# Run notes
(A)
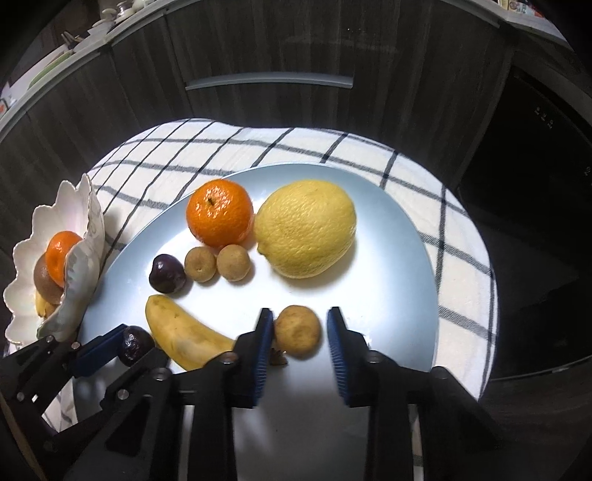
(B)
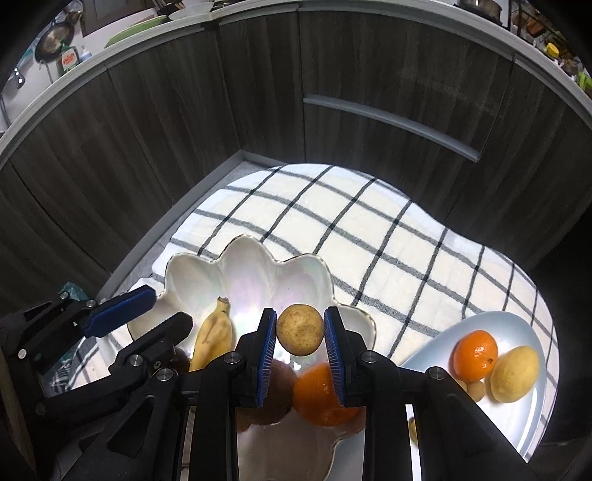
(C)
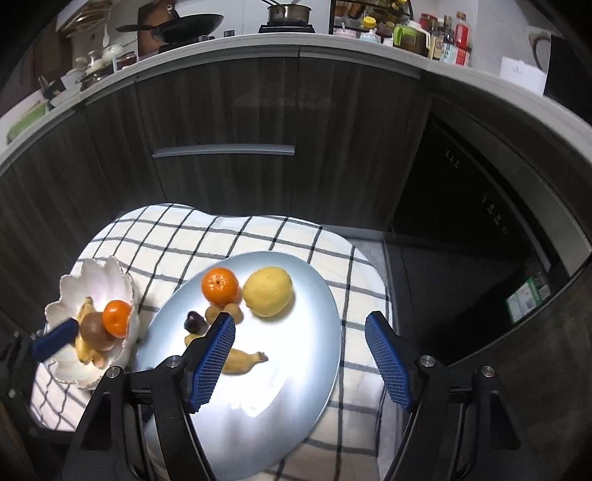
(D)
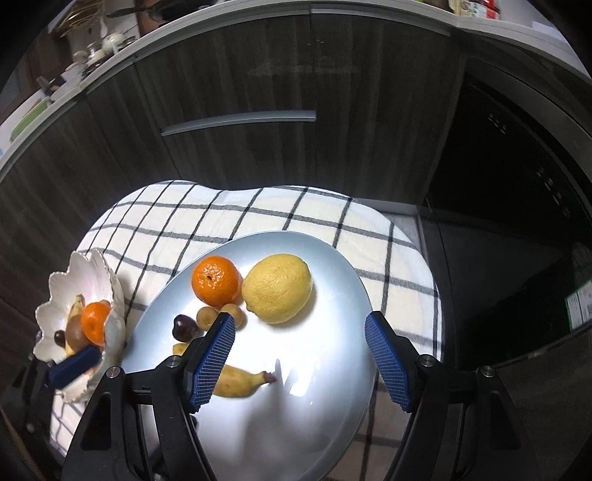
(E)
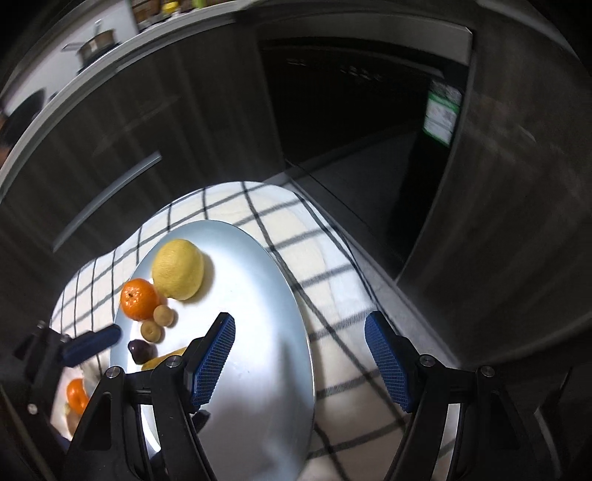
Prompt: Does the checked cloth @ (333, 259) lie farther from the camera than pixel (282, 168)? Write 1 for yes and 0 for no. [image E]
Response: 0

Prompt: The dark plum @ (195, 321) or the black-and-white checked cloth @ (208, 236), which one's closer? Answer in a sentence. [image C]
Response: The black-and-white checked cloth @ (208, 236) and the dark plum @ (195, 321) differ in depth, and the closer of them is the dark plum.

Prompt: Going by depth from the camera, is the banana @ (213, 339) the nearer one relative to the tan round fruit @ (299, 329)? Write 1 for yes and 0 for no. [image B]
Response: 0

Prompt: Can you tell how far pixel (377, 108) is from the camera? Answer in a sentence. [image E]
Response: Pixel (377, 108) appears at a camera distance of 310 mm.

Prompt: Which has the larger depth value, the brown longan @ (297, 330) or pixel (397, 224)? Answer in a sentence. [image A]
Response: Comparing how far the brown longan @ (297, 330) and pixel (397, 224) are from the camera, the farther is pixel (397, 224).

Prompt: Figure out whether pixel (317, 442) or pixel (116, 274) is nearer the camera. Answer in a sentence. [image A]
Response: When pixel (116, 274) and pixel (317, 442) are compared by distance to the camera, the closer is pixel (317, 442).

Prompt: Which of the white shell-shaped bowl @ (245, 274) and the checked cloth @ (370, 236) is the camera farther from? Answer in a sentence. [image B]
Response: Looking at the white shell-shaped bowl @ (245, 274) and the checked cloth @ (370, 236), the one further back is the checked cloth.

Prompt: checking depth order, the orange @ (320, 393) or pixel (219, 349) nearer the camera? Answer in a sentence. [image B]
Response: Of the orange @ (320, 393) and pixel (219, 349), the lower depth value goes to the orange @ (320, 393).

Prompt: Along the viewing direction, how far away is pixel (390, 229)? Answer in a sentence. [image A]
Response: The camera's distance to pixel (390, 229) comes out to 146 mm.

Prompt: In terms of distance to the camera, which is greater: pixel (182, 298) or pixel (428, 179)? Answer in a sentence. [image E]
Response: Depth comparison of pixel (182, 298) and pixel (428, 179): the farther is pixel (428, 179).

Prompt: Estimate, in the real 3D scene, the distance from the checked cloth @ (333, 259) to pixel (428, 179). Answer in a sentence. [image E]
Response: The distance from the checked cloth @ (333, 259) to pixel (428, 179) is 233 mm.

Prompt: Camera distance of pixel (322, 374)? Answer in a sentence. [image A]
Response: In camera coordinates, pixel (322, 374) has a depth of 118 mm.

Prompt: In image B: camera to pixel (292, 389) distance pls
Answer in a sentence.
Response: Pixel (292, 389) sits 132 mm from the camera.

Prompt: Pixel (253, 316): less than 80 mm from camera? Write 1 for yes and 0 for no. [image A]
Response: 0

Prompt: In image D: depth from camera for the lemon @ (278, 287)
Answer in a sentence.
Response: The z-distance from the camera to the lemon @ (278, 287) is 171 mm.

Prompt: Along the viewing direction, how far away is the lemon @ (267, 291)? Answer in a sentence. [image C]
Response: The lemon @ (267, 291) is at a depth of 245 mm.

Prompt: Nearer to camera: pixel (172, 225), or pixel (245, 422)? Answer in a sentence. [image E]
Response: Of pixel (172, 225) and pixel (245, 422), nearest the camera position is pixel (245, 422).

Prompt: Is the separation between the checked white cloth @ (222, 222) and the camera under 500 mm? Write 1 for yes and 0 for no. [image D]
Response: 1

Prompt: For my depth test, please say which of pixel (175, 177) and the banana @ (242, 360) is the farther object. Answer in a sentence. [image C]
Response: When pixel (175, 177) and the banana @ (242, 360) are compared by camera distance, the farther is pixel (175, 177).

